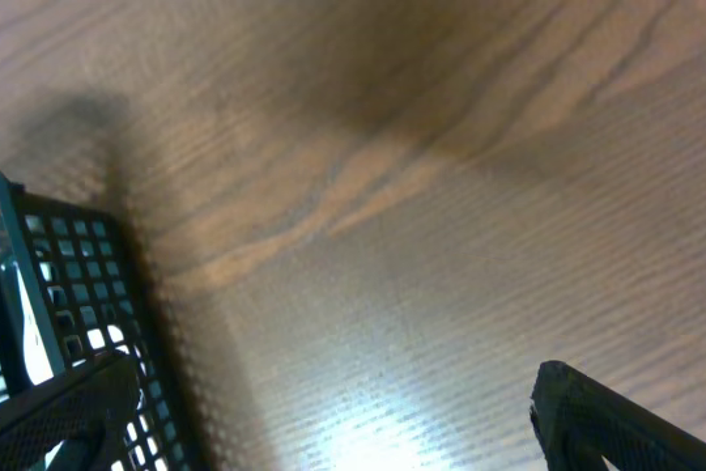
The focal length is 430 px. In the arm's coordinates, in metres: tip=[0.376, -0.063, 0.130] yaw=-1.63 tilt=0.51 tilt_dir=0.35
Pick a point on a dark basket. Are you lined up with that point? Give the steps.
Dark basket: at (15, 246)
Going straight down, the gripper lands at: (389, 306)
Error right in the picture ~ -0.154 m
Error up in the picture ~ 0.032 m
Picture right, in the arm's axes = (cos(yaw), sin(yaw)) = (cos(-1.63), sin(-1.63)) = (-0.059, -0.998)
Picture up, in the arm's axes = (-sin(yaw), cos(yaw)) = (0.998, -0.059)
Move = error right * picture right + error up * picture up = -0.154 * (-0.059, -0.998) + 0.032 * (0.998, -0.059) = (0.041, 0.152) m
Target = tip + move = (0.376, -0.063) + (0.041, 0.152) = (0.417, 0.089) m
Length of the move = sqrt(0.041**2 + 0.152**2) = 0.157 m
Lined up (within 0.02 m)? 0.157 >= 0.02, so no
